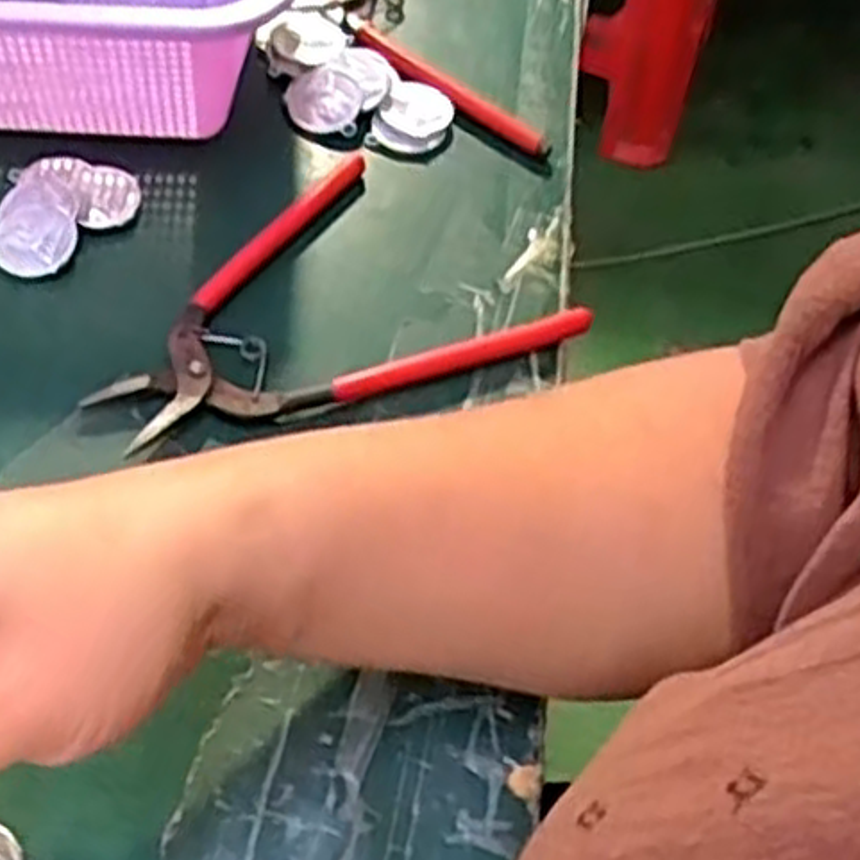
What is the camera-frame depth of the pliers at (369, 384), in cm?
40.8
